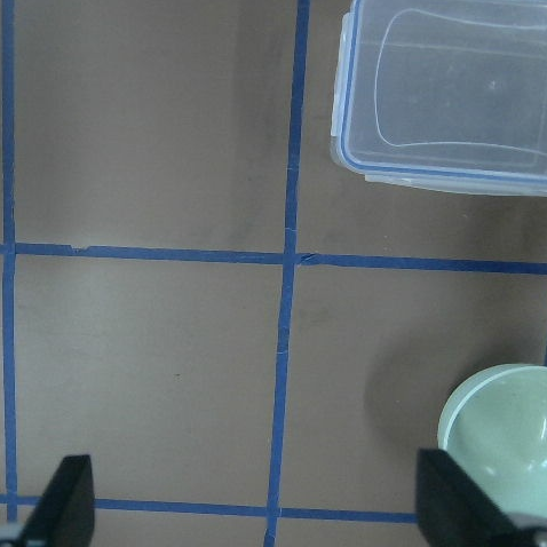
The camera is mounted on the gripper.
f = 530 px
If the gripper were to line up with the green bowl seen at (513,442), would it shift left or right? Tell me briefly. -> Easy: right.
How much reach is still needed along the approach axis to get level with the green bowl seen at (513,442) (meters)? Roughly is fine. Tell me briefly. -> Estimated 0.31 m.
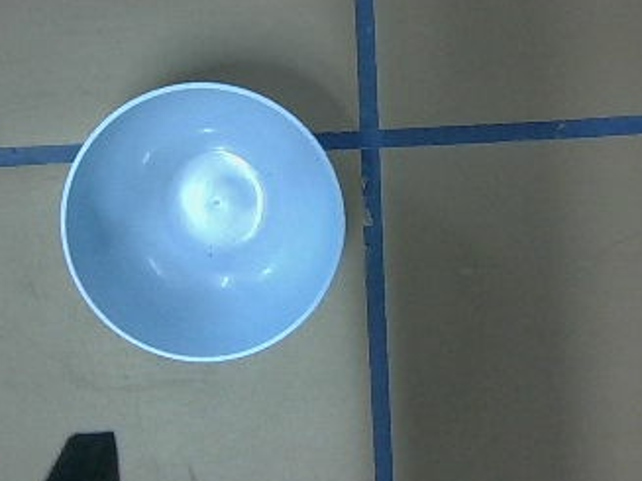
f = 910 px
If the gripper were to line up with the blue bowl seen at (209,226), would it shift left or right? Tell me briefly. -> Easy: left.
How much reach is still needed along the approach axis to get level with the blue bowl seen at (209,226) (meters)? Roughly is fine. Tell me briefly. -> Estimated 0.32 m.
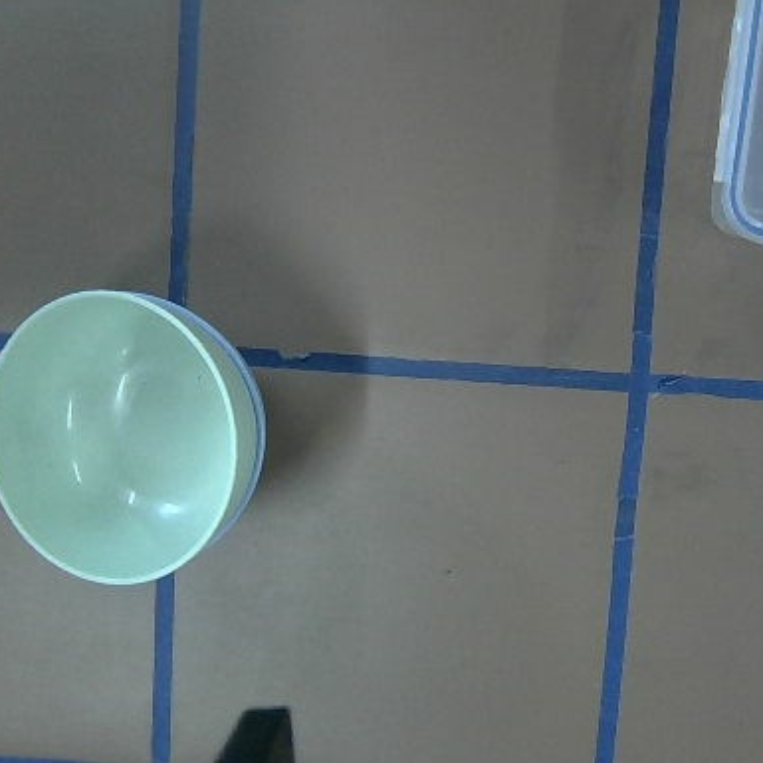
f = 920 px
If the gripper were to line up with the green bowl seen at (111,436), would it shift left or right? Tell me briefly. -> Easy: left.
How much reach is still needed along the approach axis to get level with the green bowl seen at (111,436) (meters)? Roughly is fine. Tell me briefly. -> Estimated 0.33 m.
